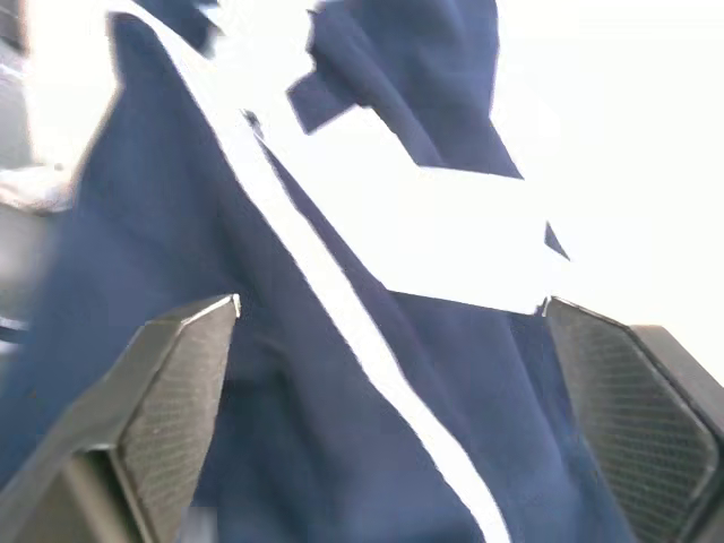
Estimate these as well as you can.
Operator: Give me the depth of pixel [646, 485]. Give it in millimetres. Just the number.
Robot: 69
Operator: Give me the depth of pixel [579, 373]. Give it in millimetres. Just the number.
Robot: 90
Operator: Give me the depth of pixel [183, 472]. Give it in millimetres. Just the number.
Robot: 74
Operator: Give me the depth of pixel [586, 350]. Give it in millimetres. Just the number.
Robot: 87
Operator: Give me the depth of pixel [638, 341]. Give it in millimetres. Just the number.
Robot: 73
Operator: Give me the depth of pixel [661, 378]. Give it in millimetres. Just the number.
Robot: 67
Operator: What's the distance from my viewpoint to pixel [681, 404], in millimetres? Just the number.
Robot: 63
